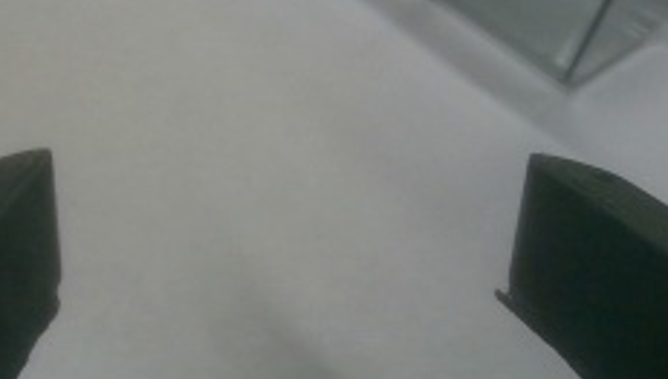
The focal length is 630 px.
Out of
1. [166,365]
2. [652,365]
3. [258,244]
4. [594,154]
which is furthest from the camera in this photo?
[594,154]

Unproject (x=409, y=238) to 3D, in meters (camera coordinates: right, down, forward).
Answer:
(0.020, 0.013, 0.181)

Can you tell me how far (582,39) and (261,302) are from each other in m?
0.118

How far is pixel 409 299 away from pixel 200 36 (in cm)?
11.6

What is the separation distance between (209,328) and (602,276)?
10.2 centimetres

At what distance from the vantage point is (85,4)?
0.733 feet

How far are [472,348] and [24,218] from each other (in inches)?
4.75

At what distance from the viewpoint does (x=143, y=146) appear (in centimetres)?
19.0

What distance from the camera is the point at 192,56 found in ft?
0.698

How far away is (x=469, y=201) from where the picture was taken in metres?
0.190

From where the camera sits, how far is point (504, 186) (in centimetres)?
19.5

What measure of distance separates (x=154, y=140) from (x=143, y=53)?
39 mm

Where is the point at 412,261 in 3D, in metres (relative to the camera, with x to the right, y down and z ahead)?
(0.020, 0.019, 0.178)

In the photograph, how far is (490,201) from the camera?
191 millimetres

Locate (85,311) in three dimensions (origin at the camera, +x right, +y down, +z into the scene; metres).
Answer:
(-0.065, 0.032, 0.160)

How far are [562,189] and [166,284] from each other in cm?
10.9

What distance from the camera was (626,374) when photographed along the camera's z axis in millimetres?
86

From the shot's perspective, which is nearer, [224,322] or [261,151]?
[224,322]

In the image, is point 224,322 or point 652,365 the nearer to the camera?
point 652,365

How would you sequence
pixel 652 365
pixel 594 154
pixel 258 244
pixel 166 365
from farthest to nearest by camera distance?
pixel 594 154
pixel 258 244
pixel 166 365
pixel 652 365

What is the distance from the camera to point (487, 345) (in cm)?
16.8

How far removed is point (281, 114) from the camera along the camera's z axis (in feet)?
0.663

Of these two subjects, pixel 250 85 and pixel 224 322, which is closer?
pixel 224 322
